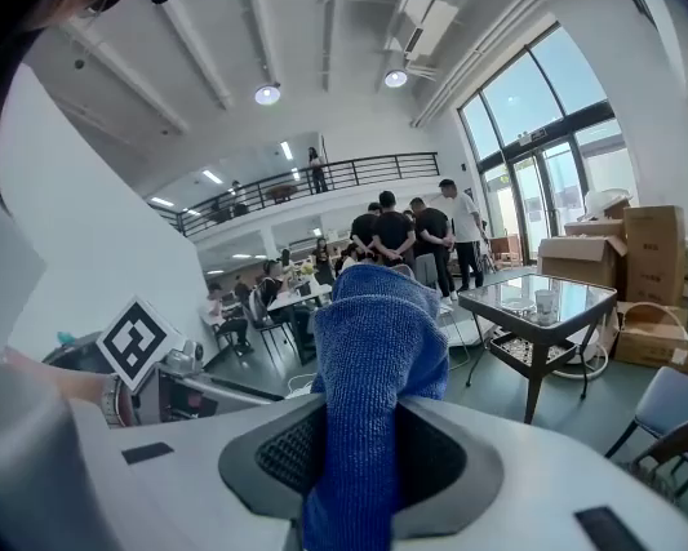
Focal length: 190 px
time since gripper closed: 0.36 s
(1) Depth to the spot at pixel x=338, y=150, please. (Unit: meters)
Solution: The camera is 5.16 m from the spot at pixel x=338, y=150.
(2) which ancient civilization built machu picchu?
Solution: machu picchu was built by the inca.
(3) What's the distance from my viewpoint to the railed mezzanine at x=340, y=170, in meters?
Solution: About 5.08 m from the camera.
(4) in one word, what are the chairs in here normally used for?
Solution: sitting
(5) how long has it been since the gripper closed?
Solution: it's been 0.36 s since the gripper closed.
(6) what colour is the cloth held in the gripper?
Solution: the cloth is blue.
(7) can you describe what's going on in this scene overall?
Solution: it's a big bright indoor space with a high ceiling, tall windows and an upper level behind a railing. several people are standing together in the middle while others sit at tables. closer to the camera, a gripper is holding some fabric, and there are cardboard boxes and a glass-topped table off to the right.
